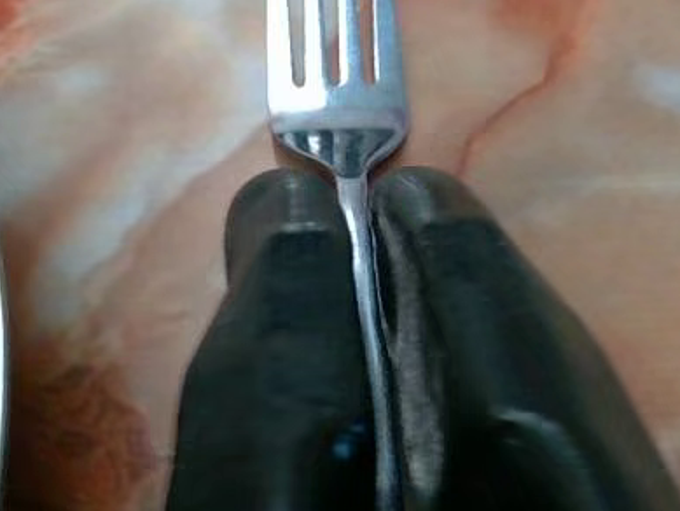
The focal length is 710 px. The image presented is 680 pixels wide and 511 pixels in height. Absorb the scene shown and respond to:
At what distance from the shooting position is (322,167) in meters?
0.127

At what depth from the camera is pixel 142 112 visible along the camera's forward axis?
0.125 metres

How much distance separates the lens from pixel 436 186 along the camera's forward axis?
10.2 cm

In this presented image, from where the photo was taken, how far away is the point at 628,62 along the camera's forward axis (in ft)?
0.427

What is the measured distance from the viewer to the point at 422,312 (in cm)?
7.4

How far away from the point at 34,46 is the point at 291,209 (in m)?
0.080

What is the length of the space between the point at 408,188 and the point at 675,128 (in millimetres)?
51

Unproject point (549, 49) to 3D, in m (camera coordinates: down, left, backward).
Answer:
(-0.038, -0.038, -0.132)

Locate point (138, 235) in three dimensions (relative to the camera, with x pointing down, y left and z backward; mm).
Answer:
(-3, 33, -111)

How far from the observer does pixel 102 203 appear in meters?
0.114

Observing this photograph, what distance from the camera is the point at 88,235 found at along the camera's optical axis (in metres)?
0.111

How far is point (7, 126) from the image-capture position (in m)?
0.125

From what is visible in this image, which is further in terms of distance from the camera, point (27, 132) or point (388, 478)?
point (27, 132)

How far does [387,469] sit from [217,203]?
49 mm

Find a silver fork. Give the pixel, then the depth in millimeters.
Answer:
(338, 62), 137 millimeters

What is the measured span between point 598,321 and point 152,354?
0.206 ft

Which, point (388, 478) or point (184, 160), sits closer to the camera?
point (388, 478)
